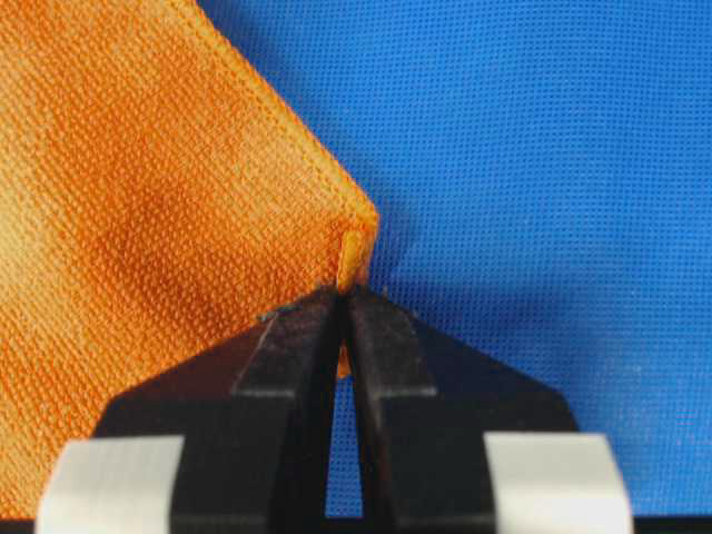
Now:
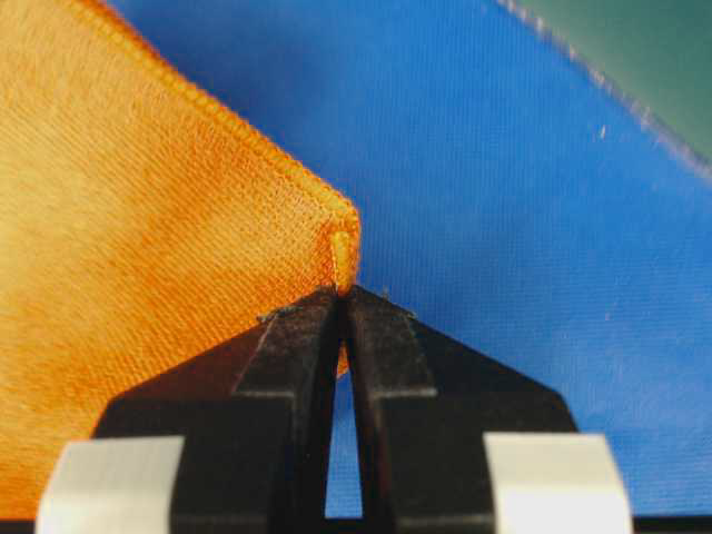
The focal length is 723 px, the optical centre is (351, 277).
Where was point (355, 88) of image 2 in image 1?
out of view
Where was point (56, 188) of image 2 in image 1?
out of view
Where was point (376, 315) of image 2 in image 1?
on the gripper
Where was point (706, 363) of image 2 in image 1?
out of view
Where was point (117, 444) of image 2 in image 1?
on the gripper
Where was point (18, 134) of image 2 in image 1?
out of view
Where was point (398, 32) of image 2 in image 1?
out of view
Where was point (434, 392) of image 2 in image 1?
on the gripper
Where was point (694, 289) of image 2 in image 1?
out of view
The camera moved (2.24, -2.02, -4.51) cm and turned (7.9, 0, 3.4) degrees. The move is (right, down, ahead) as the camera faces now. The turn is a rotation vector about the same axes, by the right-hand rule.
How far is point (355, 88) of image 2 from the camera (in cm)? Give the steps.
In image 1: out of view, so can't triangulate
Depth ≈ 24.5 cm
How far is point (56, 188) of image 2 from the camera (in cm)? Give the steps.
In image 1: out of view, so can't triangulate
Depth ≈ 21.4 cm
